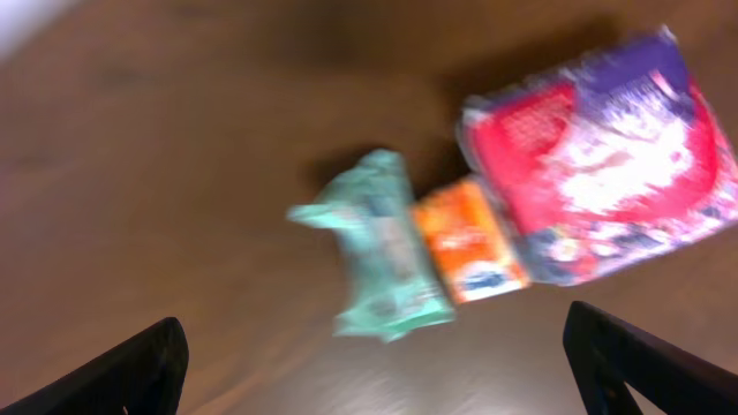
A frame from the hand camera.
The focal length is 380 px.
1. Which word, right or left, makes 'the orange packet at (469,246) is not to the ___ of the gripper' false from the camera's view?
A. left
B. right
B.
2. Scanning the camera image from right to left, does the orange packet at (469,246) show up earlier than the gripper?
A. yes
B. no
A.
